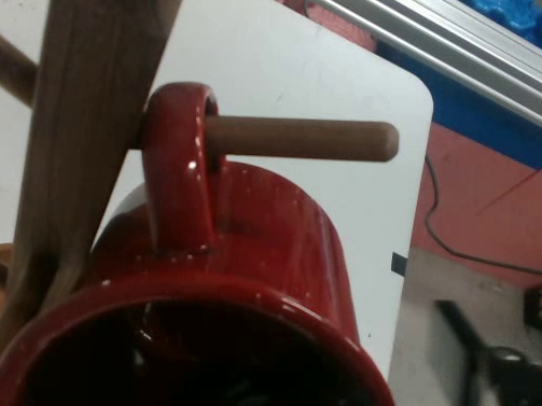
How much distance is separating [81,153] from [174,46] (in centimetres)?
39.4

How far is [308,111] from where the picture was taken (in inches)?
21.69

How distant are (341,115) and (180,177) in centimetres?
43.1

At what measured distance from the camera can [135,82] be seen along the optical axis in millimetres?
132

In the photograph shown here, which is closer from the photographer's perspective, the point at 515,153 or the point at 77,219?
the point at 77,219

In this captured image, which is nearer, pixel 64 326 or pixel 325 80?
pixel 64 326

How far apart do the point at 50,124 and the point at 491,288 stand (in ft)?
4.086

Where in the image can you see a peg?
(303,139)

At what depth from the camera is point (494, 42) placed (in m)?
0.807

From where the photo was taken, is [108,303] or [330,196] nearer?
[108,303]

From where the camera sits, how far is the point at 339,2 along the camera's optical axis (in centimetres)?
78.4

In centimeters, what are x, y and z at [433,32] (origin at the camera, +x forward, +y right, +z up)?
(79.0, 19.5, 20.4)

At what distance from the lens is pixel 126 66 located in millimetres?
128

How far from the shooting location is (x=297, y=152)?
5.82 inches

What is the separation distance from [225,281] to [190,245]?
1.4 cm

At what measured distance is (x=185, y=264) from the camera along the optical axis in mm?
145

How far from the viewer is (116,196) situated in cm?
45.0

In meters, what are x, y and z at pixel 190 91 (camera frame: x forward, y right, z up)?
(0.155, -0.019, 0.027)
